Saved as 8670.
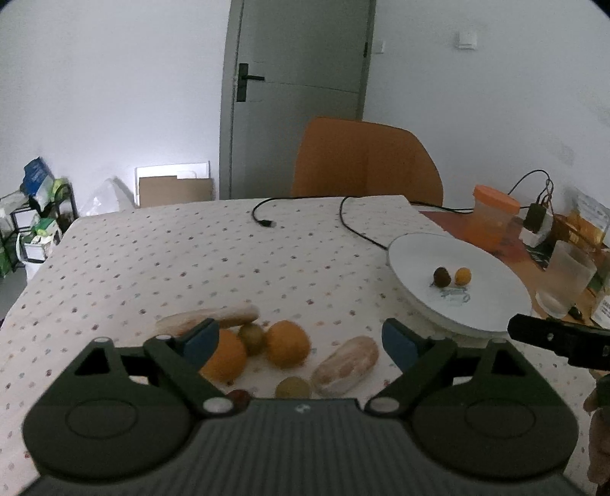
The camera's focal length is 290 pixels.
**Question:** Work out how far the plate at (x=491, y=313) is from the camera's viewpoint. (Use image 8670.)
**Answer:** 0.290m.

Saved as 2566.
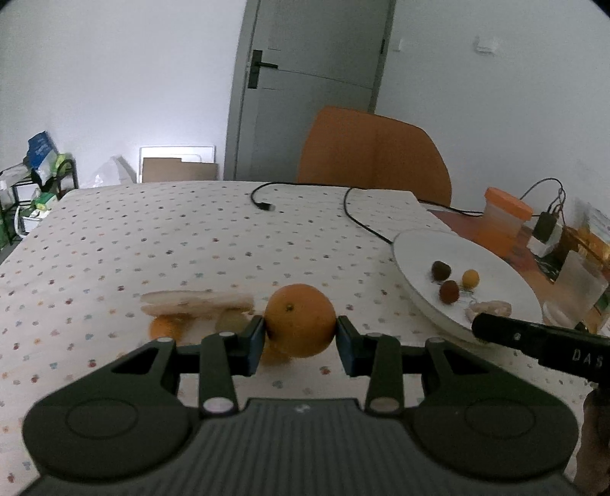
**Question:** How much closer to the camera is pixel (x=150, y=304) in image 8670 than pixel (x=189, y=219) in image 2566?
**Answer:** 0.085m.

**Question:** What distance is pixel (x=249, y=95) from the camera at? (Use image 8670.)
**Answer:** 1.404m.

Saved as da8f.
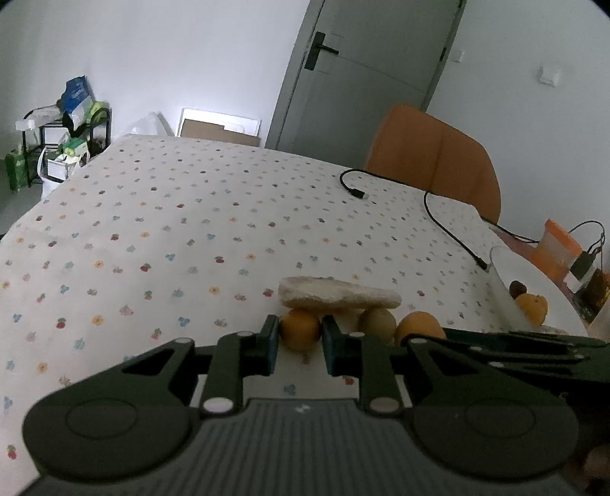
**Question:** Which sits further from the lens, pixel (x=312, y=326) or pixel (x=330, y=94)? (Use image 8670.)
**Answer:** Pixel (x=330, y=94).

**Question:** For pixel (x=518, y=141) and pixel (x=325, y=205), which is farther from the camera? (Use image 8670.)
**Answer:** Pixel (x=518, y=141).

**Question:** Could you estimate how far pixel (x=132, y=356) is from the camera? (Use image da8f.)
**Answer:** 0.125m.

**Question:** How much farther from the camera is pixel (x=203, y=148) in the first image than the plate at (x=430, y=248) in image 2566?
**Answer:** 1.154m.

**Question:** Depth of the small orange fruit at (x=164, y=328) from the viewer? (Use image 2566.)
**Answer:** 0.179m.

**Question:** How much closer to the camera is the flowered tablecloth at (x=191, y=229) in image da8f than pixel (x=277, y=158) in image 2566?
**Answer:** 1.410m.

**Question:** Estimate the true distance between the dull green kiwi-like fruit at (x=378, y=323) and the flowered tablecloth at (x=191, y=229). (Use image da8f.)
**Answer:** 0.162m.

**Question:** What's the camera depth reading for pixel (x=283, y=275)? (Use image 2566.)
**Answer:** 0.285m.

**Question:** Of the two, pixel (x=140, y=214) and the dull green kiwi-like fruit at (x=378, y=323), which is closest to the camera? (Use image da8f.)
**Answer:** The dull green kiwi-like fruit at (x=378, y=323).

